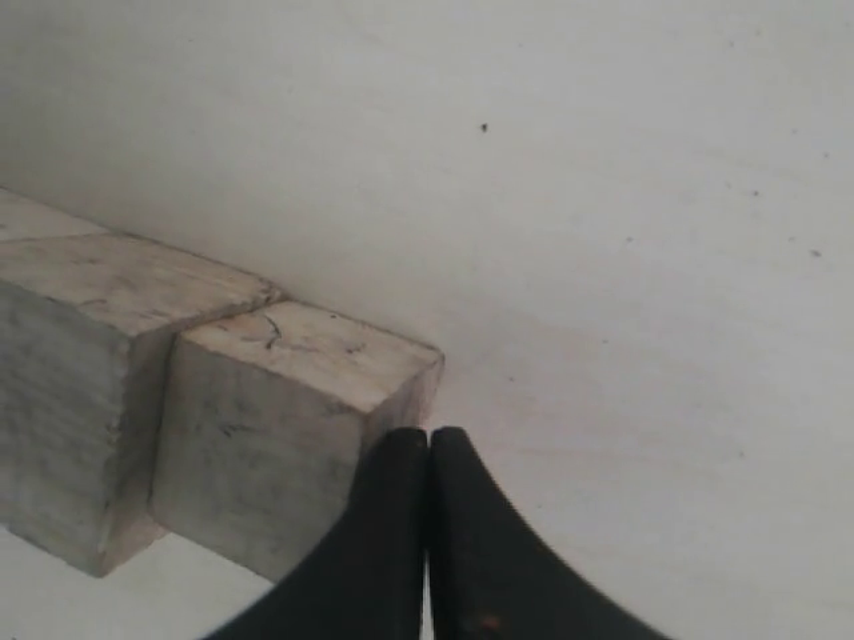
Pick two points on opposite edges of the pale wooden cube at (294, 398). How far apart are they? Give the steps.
Physical size ≈ 5.4 cm
Endpoints: (235, 561), (326, 311)
Size in pixels = √((326 - 235)² + (561 - 311)²) = 266 px
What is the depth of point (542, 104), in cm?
12.9
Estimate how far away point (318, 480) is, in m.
0.111
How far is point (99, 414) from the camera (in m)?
0.113
